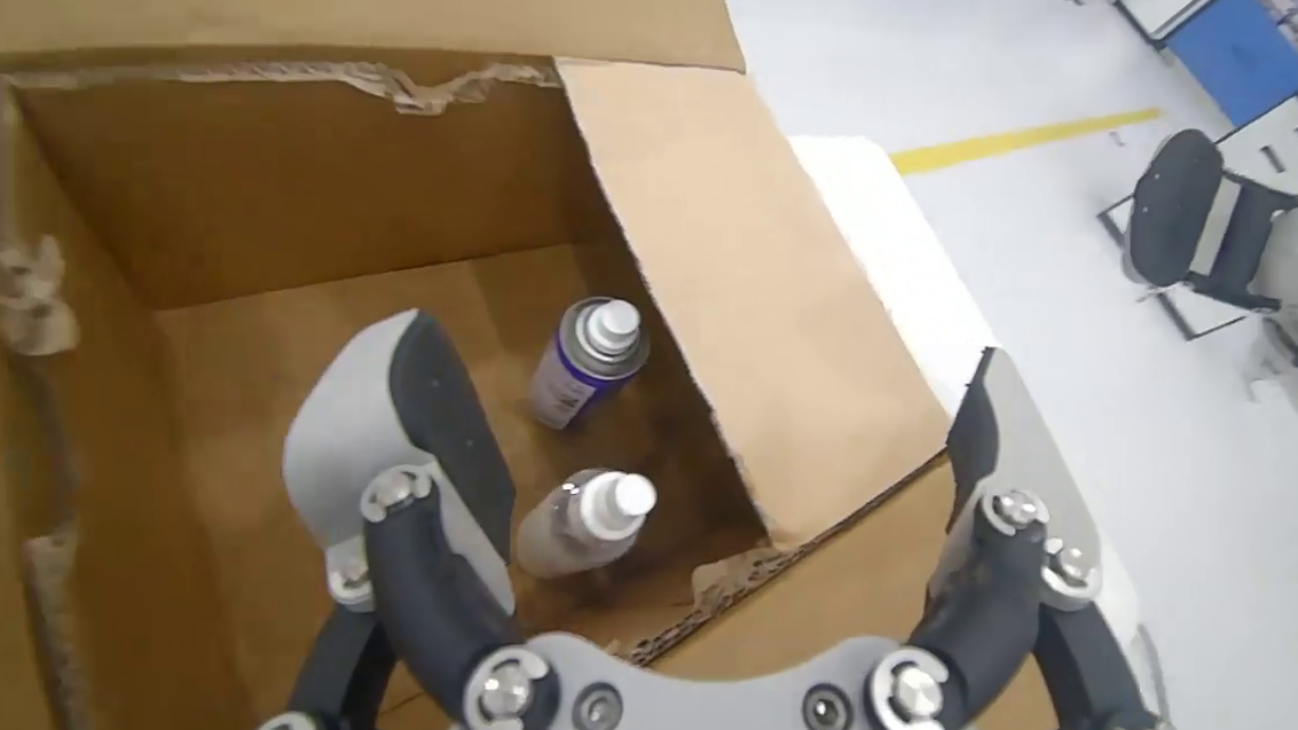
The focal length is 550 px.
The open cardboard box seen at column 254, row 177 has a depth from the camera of 9 inches.
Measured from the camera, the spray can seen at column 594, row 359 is 10 inches away.
